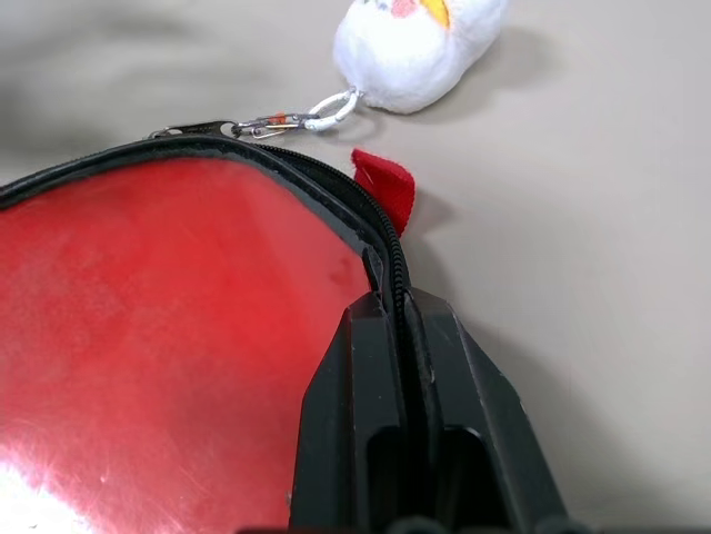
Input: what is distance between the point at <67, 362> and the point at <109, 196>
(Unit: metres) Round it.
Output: About 0.05 m, straight-line.
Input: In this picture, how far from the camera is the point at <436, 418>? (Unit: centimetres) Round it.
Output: About 6 cm from the camera.
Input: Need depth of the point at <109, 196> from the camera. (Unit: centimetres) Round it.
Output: Approximately 14 cm.
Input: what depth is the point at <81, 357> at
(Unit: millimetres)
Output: Approximately 111 mm.
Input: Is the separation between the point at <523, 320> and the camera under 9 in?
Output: yes
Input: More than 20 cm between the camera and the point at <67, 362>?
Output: no
